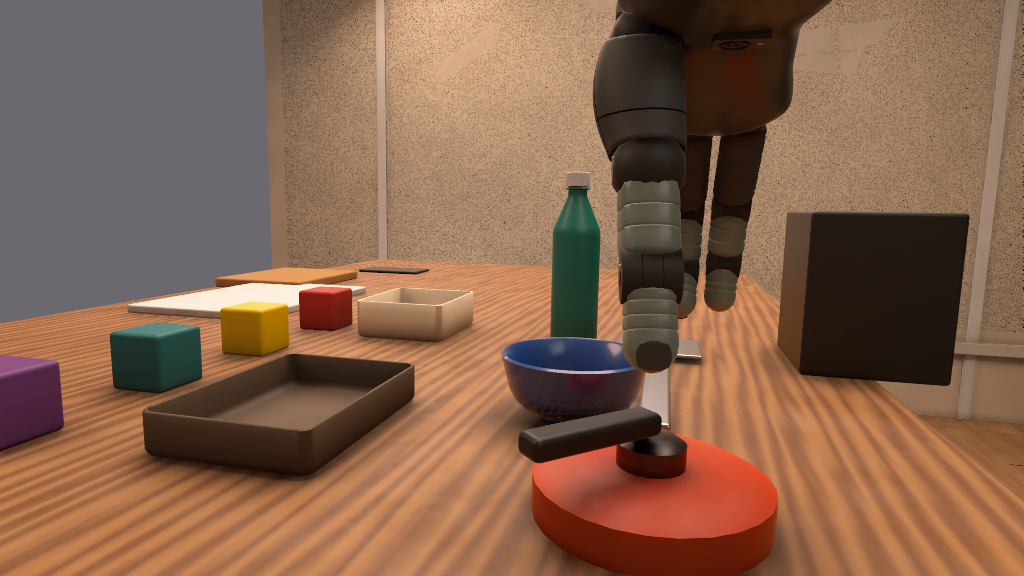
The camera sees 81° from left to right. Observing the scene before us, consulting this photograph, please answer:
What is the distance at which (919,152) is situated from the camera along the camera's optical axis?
102.66 inches

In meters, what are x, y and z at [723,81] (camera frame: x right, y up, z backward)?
(0.090, 0.088, -0.259)

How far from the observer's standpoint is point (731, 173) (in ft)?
1.019

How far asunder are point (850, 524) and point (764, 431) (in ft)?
0.429

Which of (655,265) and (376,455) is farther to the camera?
(376,455)

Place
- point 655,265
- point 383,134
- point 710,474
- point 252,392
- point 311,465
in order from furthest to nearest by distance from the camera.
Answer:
point 383,134 > point 252,392 > point 311,465 > point 710,474 > point 655,265

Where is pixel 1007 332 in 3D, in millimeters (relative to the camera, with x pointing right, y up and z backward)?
(2138, -192, -2609)

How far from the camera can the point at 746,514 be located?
0.272 metres

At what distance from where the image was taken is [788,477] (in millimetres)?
364

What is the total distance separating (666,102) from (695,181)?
0.109 m

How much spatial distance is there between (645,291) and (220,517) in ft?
0.801

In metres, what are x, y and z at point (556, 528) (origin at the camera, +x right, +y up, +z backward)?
(0.021, -0.113, -0.285)

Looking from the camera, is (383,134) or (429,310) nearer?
(429,310)

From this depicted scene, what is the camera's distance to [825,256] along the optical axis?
1.876 feet

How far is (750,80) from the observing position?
25.5 cm

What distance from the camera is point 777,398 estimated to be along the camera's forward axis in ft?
1.699

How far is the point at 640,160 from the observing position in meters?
0.219

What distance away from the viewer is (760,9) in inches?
8.26

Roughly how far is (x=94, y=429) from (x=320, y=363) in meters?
0.163

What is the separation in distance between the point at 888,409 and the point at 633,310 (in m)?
0.395

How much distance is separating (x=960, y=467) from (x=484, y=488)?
0.990 feet

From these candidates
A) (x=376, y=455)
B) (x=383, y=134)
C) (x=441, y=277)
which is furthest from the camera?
(x=383, y=134)

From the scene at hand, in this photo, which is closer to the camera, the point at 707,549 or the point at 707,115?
the point at 707,549
